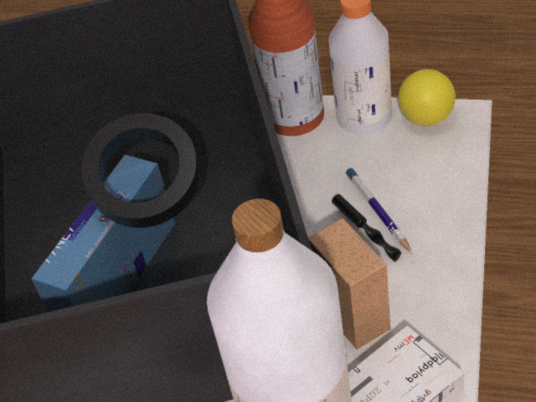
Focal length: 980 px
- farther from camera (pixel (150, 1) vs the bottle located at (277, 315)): pixel (150, 1)
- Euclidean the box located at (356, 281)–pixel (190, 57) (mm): 383
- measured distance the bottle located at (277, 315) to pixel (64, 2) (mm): 2153
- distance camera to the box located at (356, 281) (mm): 822
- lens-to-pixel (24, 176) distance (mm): 1096
